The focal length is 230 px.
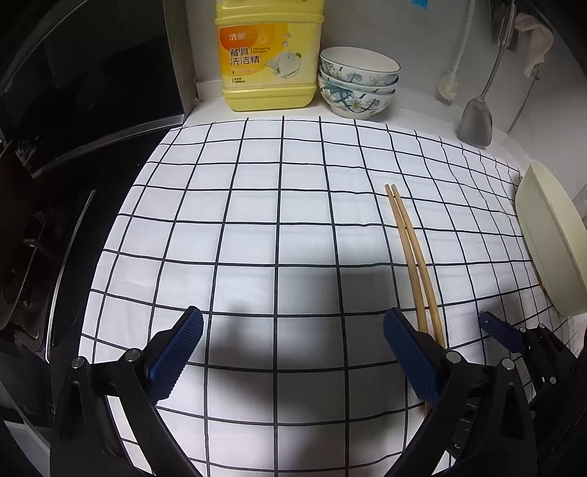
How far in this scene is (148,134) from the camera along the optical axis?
0.908 feet

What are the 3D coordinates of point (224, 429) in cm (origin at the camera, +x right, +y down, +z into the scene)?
(-4.6, 12.4, 10.8)

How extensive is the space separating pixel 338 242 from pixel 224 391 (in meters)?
0.145

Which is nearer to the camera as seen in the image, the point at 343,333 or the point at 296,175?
the point at 343,333

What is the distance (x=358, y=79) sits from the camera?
22.0 cm

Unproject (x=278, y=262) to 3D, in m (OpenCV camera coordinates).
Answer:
(-0.012, 0.013, 0.175)

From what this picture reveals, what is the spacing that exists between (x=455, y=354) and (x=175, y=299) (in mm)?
177

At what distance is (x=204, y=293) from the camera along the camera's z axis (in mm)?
158

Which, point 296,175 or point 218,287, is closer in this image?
point 218,287

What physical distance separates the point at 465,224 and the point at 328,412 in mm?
239

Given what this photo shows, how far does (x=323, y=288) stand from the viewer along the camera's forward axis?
16.5 cm

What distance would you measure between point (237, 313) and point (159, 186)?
0.157m

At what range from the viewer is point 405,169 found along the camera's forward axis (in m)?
0.242

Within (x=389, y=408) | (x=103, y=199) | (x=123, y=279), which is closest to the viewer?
(x=389, y=408)

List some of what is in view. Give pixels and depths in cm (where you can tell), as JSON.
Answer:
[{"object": "hanging metal spatula", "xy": [477, 121]}, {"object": "cream oval container", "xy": [550, 239]}, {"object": "dark stove", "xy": [55, 184]}, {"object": "yellow detergent jug", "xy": [268, 55], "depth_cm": 21.4}, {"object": "chopsticks", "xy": [411, 250], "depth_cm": 18.4}]

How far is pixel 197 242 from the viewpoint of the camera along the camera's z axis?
7.03 inches

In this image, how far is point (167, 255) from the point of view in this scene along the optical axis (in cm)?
16.9

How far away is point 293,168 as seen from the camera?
0.227m
